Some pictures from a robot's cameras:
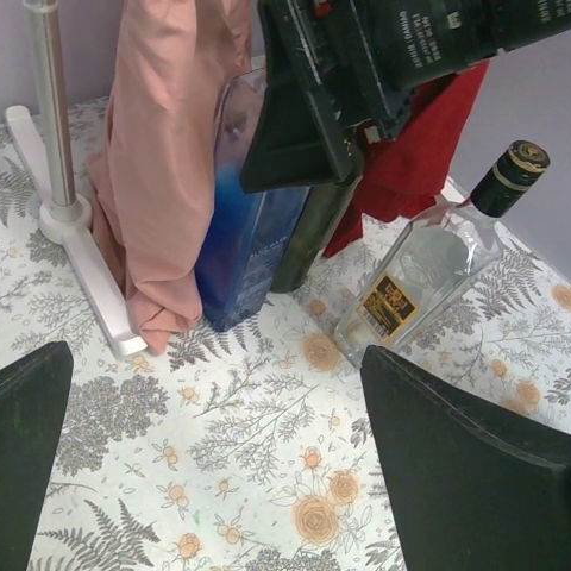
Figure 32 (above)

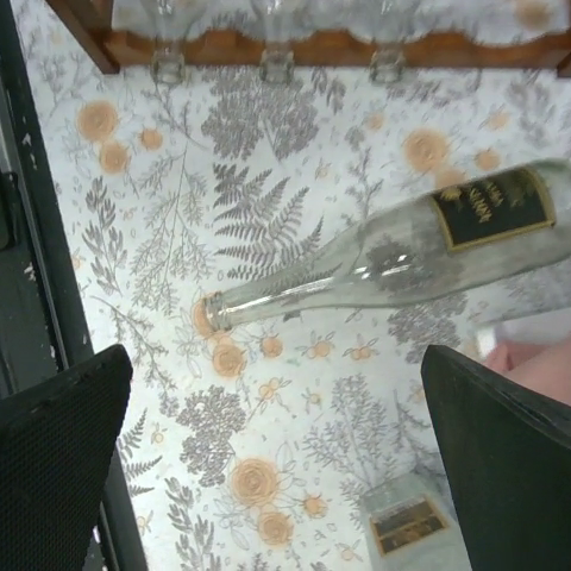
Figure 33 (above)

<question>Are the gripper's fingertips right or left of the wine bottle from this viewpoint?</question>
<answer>left</answer>
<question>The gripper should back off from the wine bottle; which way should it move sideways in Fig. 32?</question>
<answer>left</answer>
